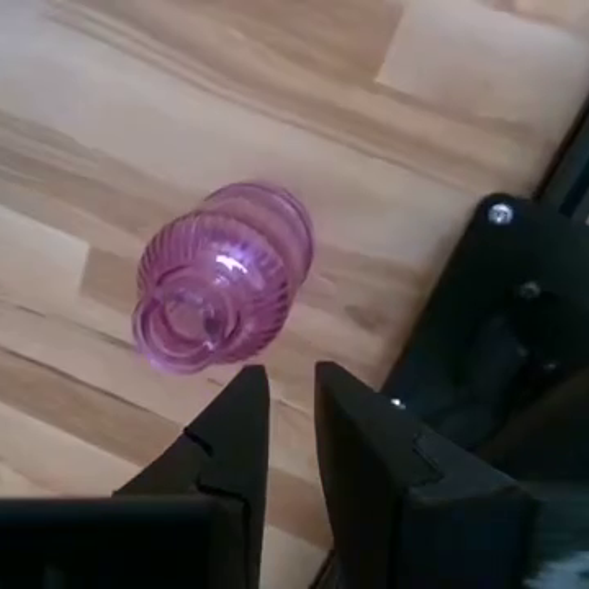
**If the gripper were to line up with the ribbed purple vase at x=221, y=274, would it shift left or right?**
Hmm, left.

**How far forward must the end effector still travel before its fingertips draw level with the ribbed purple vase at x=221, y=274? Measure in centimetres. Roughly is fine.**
About 8 cm.

